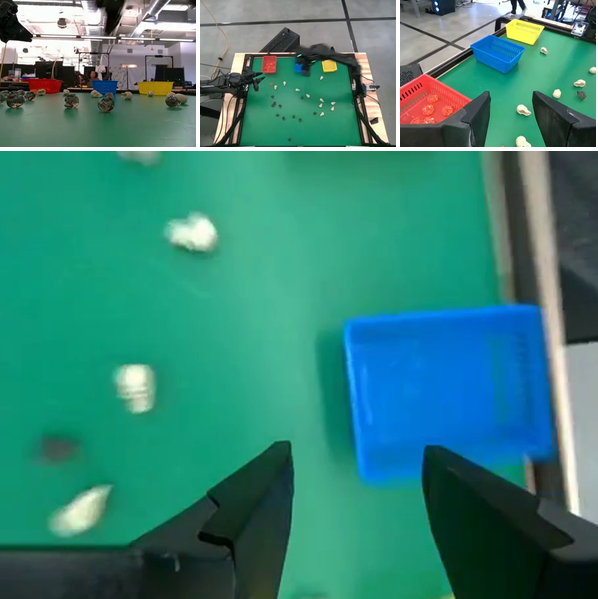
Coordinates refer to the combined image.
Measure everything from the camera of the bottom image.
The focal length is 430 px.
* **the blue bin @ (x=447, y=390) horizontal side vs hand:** right
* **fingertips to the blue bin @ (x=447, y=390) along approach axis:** 23.5 centimeters
